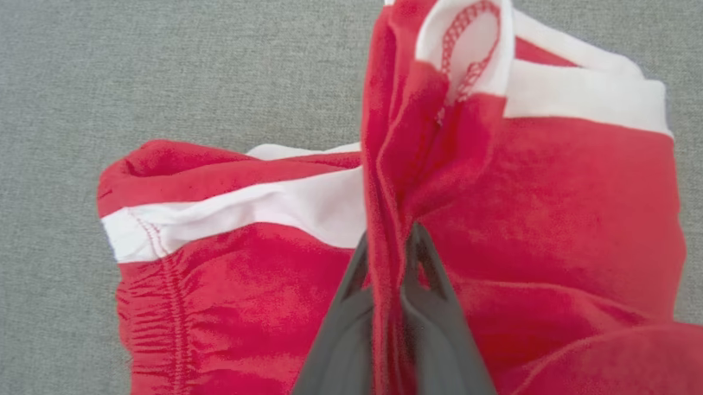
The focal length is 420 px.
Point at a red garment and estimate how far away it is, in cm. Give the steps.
Position in the image: (516, 154)
Endpoints: (104, 221), (677, 221)
Span in the image = 677 - 104 = 573 px
Actual span ≈ 19.7 cm
Depth = focal length * actual span / span in the image = 420 * 19.7 / 573 = 14.4 cm
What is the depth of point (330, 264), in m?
0.14
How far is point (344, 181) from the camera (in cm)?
13.7
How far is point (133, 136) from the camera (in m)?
0.20
